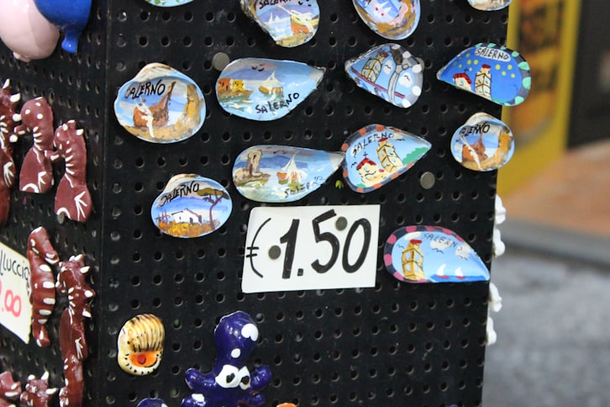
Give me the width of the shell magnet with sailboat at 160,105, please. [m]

0.041 meters

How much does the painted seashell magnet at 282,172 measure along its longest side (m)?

0.051 meters

